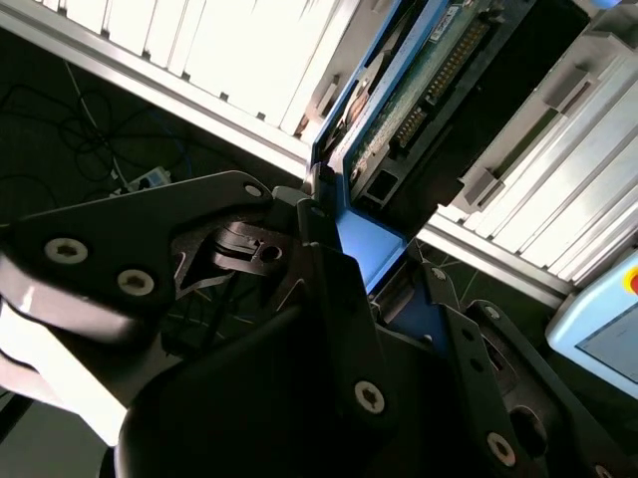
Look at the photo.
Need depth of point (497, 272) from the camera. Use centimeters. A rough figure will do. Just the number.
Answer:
46
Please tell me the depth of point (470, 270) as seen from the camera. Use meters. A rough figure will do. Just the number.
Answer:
1.46
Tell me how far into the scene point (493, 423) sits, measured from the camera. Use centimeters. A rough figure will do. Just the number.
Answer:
7
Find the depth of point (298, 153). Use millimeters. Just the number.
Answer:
405
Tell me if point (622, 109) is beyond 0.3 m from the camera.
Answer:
Yes.
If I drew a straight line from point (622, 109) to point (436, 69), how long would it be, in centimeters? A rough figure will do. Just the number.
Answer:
36
